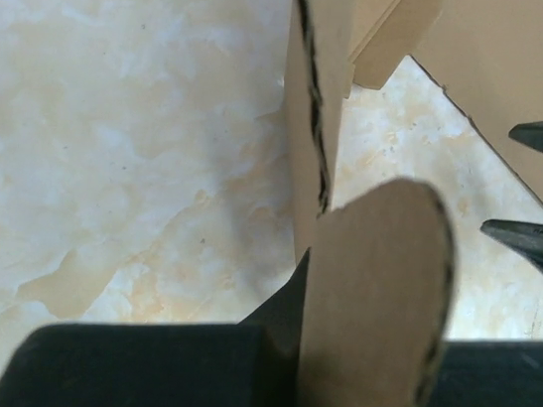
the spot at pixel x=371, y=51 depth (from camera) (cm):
28.3
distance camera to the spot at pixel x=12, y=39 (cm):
22.8
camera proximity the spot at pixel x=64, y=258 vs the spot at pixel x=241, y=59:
spot at pixel x=64, y=258
